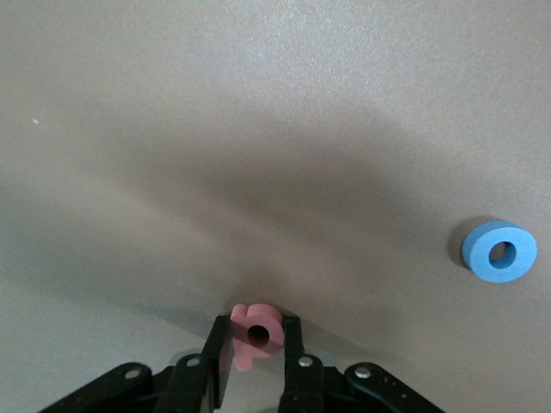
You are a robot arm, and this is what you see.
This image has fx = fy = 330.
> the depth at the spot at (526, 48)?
Around 4.5 inches.
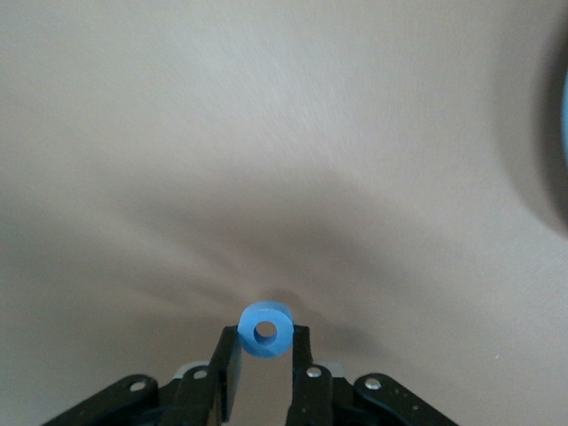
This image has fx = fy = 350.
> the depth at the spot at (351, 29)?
Around 6.7 inches.
